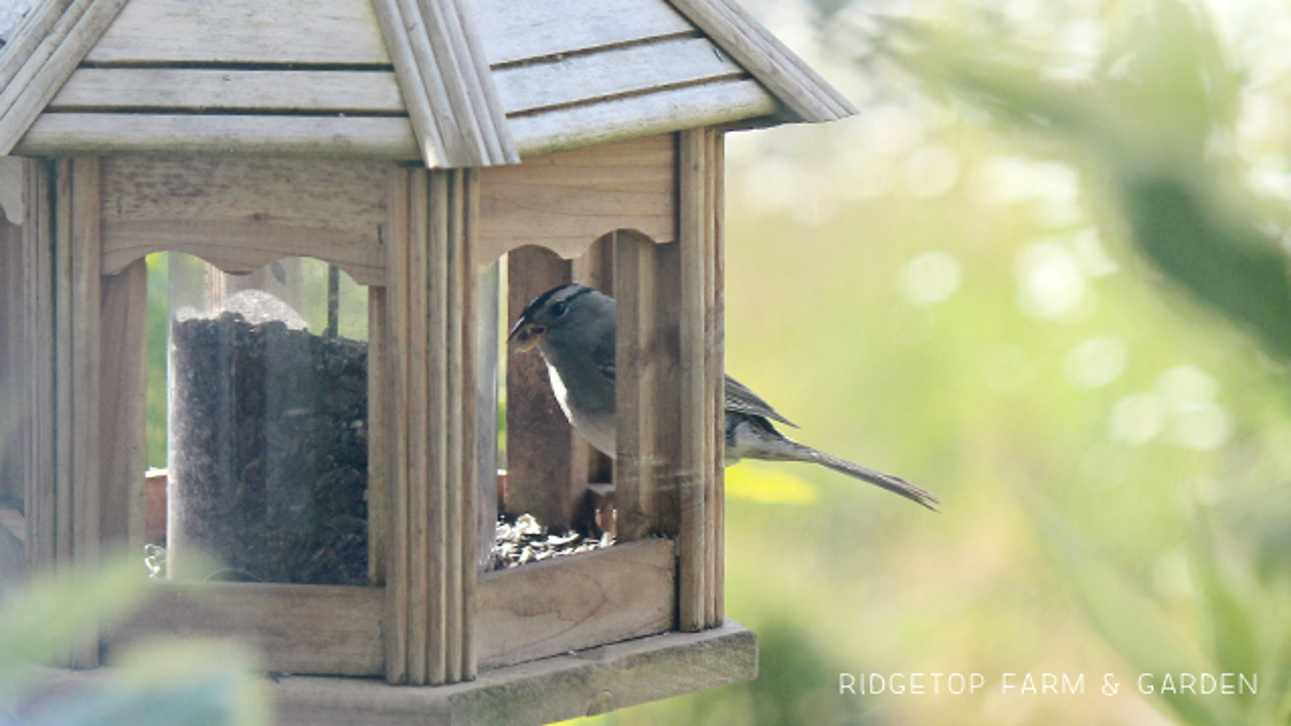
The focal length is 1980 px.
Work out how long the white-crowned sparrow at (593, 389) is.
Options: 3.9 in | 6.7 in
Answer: 6.7 in
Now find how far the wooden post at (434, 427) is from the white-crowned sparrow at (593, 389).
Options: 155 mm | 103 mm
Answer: 155 mm
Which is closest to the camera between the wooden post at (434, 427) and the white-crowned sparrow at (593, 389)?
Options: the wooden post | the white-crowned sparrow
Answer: the wooden post
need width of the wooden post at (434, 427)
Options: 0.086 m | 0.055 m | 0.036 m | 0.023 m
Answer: 0.023 m
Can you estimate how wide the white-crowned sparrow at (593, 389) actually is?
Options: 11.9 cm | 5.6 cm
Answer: 5.6 cm
